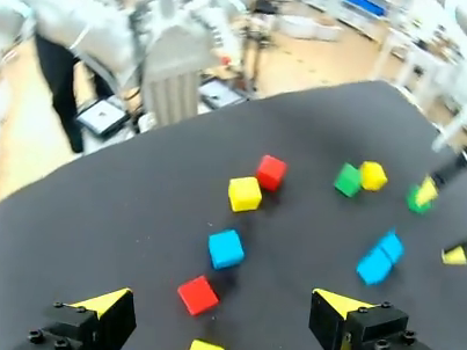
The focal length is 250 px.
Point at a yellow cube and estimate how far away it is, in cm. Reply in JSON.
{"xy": [245, 195], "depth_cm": 28.3}
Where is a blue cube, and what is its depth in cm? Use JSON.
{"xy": [225, 245], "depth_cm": 25.2}
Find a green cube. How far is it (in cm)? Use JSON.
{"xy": [348, 183], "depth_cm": 32.3}
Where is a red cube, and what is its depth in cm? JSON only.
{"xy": [196, 293], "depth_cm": 22.5}
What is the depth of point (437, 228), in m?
0.322
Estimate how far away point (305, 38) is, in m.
2.349
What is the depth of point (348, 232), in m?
0.306
